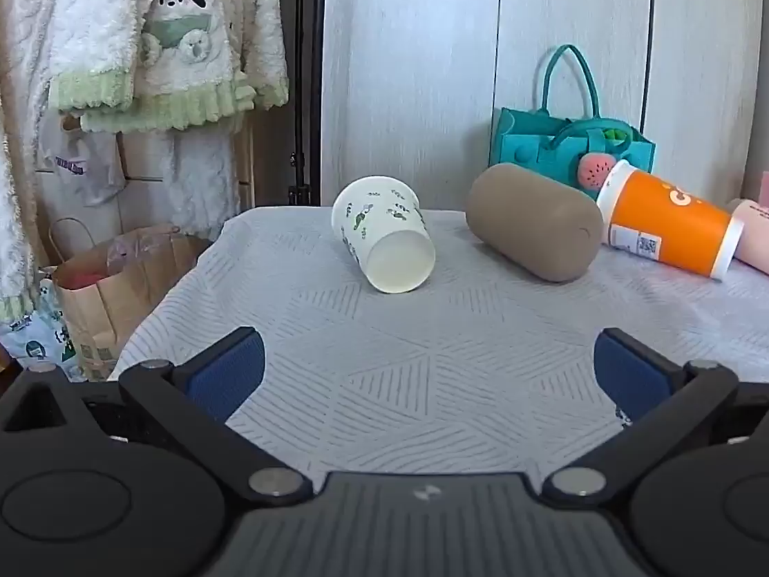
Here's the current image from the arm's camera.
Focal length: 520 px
Input: Which way, left or right, should the teal felt tote be dragged across the image to reach the paper cup at (385,235)?
A. right
B. left
Output: B
Input: Hey, can you tell me if the paper cup at (385,235) is narrower than 0.04 m?
A. Yes
B. No
Output: B
Input: Going by the photo, to move the matte taupe tumbler to where the orange cup at (670,224) is, would you go right or left?
A. right
B. left
Output: A
Input: If the orange cup at (670,224) stays put, does the teal felt tote need a nudge closer to the camera or farther from the camera to meet it?
A. farther
B. closer
Output: B
Input: Quick one: the matte taupe tumbler narrower than 0.037 m?
A. Yes
B. No
Output: B
